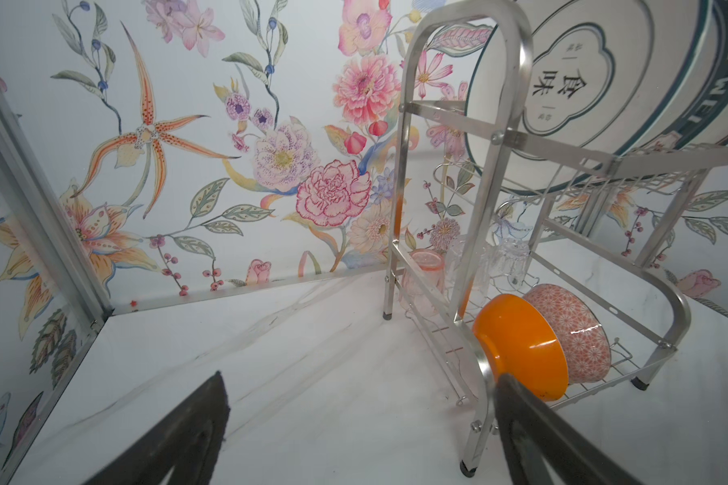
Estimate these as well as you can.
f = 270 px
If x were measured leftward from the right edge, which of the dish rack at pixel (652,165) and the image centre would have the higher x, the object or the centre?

the centre

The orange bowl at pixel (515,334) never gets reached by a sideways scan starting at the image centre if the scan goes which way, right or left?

left

